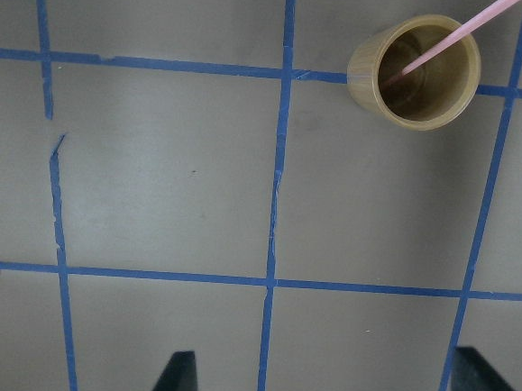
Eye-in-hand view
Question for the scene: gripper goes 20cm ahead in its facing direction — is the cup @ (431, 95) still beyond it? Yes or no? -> Yes.
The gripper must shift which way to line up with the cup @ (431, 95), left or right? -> right
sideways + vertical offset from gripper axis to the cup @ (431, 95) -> Right 11.7cm; up 13.4cm.
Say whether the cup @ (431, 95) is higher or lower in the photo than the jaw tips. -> Higher.
